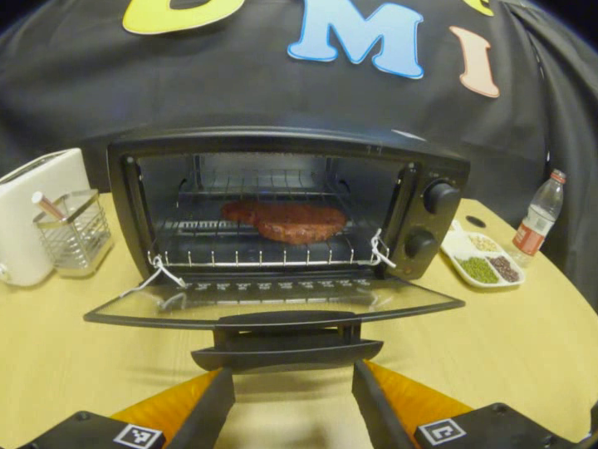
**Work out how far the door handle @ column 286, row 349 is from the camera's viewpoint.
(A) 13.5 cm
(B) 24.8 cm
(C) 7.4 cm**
(A)

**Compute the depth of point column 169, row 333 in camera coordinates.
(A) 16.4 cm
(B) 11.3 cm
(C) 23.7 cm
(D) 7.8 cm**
(C)

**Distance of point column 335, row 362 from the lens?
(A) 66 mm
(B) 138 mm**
(B)

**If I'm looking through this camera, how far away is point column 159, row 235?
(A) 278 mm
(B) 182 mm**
(A)

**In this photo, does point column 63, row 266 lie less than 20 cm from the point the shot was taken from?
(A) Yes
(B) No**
(B)

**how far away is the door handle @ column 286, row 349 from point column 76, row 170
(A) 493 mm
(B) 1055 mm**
(A)

